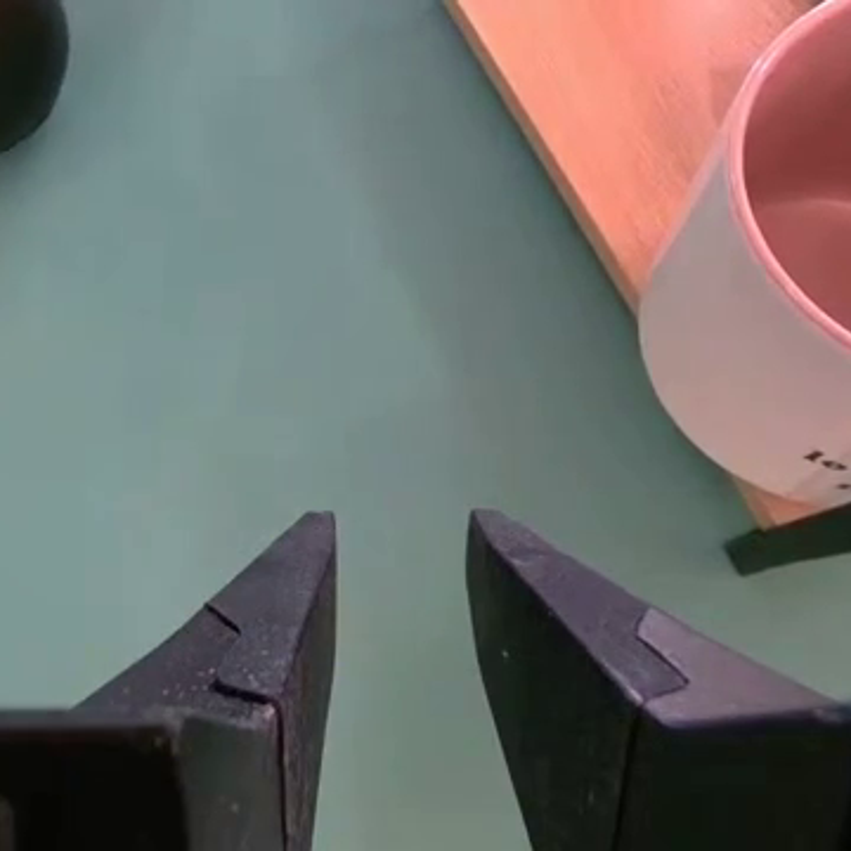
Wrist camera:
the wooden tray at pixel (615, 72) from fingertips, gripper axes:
8.5 cm to the right; 7.7 cm up; 20.3 cm forward
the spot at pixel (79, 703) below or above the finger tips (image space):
below
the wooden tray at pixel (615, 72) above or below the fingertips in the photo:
above
